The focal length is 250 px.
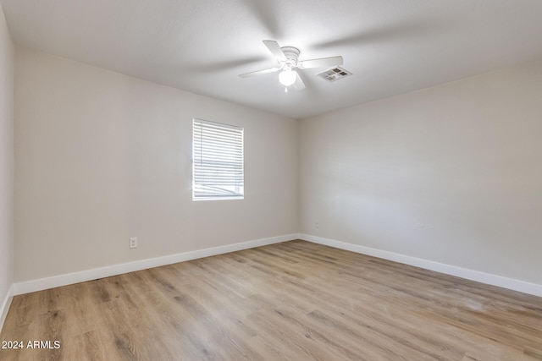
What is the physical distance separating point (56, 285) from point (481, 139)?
479 centimetres

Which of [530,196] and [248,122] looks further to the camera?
[248,122]

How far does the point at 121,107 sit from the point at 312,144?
3093 millimetres

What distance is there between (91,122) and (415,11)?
10.5 ft

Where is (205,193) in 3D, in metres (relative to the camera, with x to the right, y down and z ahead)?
(-0.96, 0.19, 3.65)

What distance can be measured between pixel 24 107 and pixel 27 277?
63.5 inches

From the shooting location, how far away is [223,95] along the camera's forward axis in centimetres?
355

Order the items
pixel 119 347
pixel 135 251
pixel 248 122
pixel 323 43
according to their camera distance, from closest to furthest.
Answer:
1. pixel 119 347
2. pixel 323 43
3. pixel 135 251
4. pixel 248 122

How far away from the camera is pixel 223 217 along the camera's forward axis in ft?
12.5

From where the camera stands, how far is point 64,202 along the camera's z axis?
253cm

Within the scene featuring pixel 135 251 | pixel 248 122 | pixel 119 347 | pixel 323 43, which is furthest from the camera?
pixel 248 122

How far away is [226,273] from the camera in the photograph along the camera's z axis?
2.93 meters

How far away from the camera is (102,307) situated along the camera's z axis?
2.09m

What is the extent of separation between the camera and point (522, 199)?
257 cm

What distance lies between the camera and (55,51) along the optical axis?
7.94ft

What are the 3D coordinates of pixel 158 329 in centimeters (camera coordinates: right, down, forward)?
(-81, 108, 180)

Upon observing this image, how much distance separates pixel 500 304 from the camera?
2234 mm

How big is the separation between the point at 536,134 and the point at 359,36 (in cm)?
210

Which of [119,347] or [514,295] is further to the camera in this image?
[514,295]

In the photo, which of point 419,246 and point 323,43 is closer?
point 323,43

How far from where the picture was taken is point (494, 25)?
1963 millimetres

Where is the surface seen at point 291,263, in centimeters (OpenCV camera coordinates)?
(28, 112, 335)

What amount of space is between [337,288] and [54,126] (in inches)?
130
